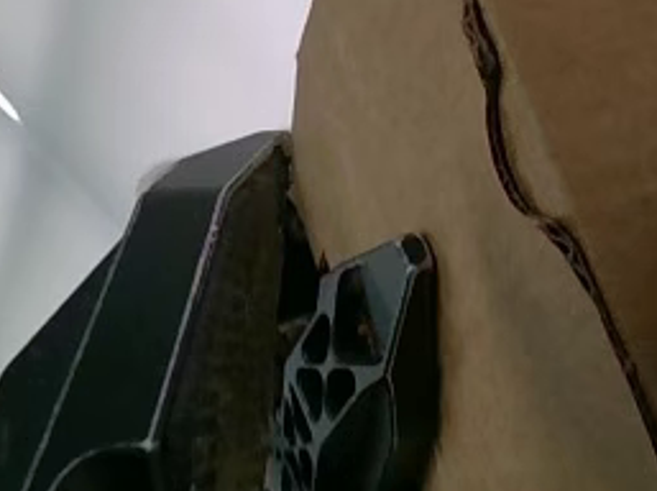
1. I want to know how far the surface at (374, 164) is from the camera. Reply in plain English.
The depth is 14.6 cm.
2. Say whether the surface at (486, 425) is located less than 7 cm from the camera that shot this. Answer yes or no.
no
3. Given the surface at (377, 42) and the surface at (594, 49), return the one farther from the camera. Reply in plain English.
The surface at (377, 42) is further away.
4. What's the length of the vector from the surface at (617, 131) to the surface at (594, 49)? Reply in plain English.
Around 1.0 cm, point to point.
